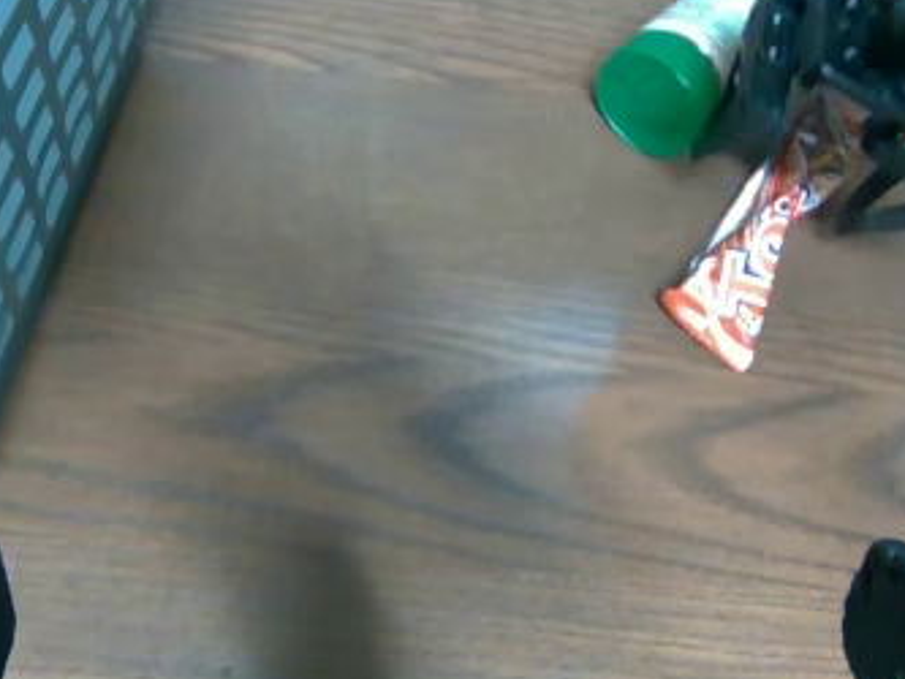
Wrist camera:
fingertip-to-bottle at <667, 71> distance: 39.9 cm.
